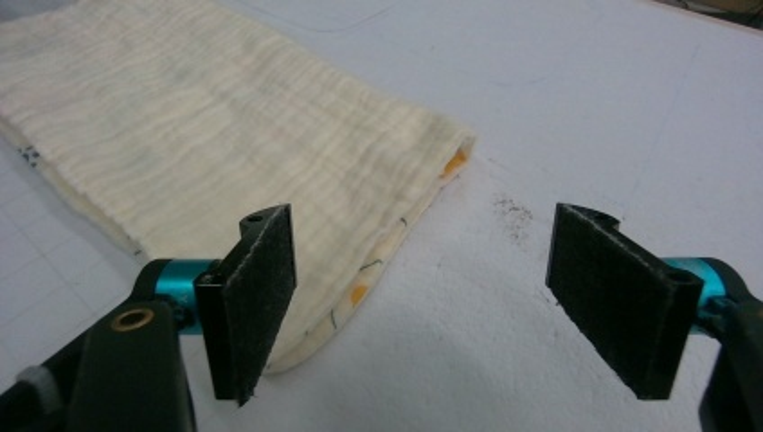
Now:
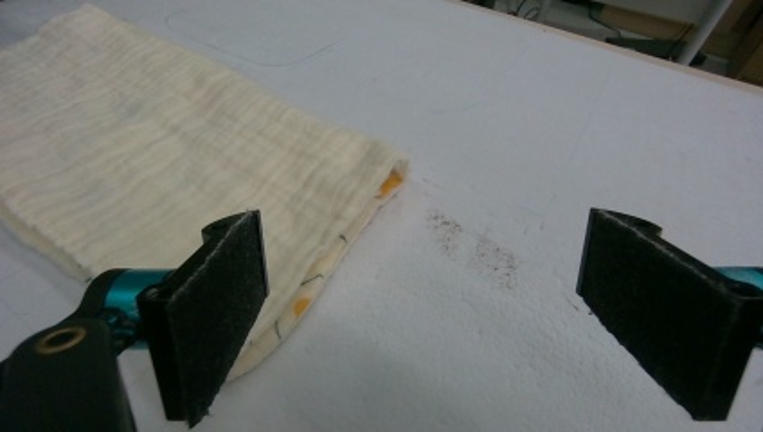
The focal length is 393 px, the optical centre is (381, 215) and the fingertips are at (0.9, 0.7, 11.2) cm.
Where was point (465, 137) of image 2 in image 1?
[534, 114]
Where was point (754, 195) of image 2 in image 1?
out of view
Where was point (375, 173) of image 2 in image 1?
[441, 150]
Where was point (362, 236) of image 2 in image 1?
[423, 220]
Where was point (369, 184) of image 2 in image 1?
[435, 162]
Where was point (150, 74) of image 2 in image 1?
[198, 38]
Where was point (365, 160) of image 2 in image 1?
[427, 135]
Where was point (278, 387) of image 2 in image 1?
[333, 382]
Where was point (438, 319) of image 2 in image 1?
[507, 316]
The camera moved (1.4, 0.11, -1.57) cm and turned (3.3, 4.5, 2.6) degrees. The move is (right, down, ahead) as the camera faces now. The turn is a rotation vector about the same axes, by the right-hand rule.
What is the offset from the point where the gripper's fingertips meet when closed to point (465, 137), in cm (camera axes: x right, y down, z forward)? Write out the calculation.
Same point in image 1: (534, 114)
Lens distortion: small
Without the rotation = (534, 114) rotated by (-3.3, -4.5, -2.6) degrees = (494, 134)
Disparity in x = 494 − 465 = 29 px
Pixels from centre = 494 − 381 = 113 px
Depth = (focal length × move right − pixels from centre × move ahead) / disparity = (393 × 1.4 − 113 × (-1.57)) / 29 = (550.2 − (-177.41)) / 29 = 727.61 / 29 = 25.1 cm
Right of the camera = (x − centre x) × depth / focal length = (465 − 381) × 25.1 / 393 = 5.4 cm
Down from the camera = (y − centre y) × depth / focal length = (137 − 215) × 25.1 / 393 = -5.0 cm
Offset = (right, down, depth) − fingertips = (5.4, -5.0, 25.1) − (0.9, 0.7, 11.2) = (4.5, -5.7, 13.9) cm
Is that point where the fingertips would close? no
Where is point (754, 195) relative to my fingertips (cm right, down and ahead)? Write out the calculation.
Same point in image 1: out of view, so can't triangulate
Depth by eye ≈ 22.7 cm
Right of the camera ≈ 21.8 cm
Down from the camera ≈ -1.2 cm
Offset = (right, down, depth) − fingertips = (21.8, -1.2, 22.7) − (0.9, 0.7, 11.2) = (20.9, -1.9, 11.5) cm
Is that point where the fingertips would close? no
